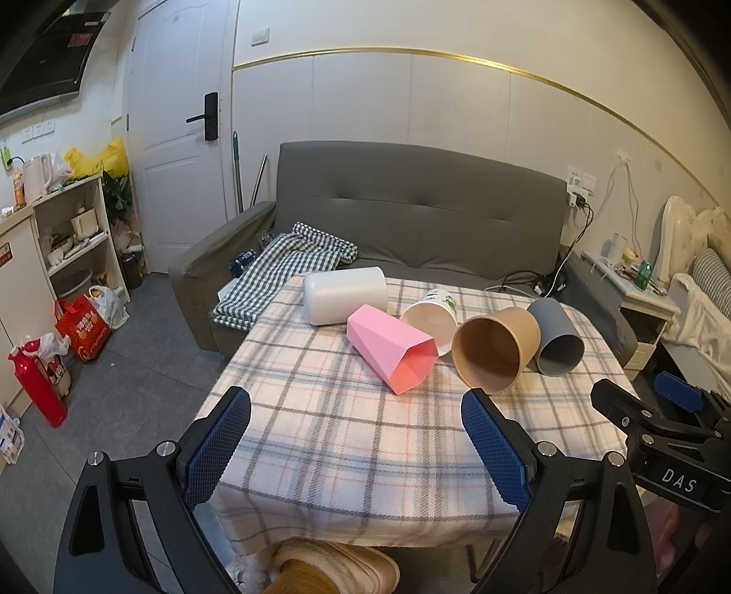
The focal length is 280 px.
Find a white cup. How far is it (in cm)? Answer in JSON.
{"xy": [343, 301], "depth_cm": 34.5}
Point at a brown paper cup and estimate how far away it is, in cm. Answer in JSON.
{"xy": [495, 347], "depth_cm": 33.7}
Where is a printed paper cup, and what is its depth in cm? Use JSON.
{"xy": [432, 311], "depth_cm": 31.3}
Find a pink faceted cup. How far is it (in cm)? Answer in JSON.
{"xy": [389, 347], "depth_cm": 26.9}
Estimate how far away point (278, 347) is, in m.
0.337
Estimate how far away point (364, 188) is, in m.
0.962
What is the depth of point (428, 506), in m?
0.181
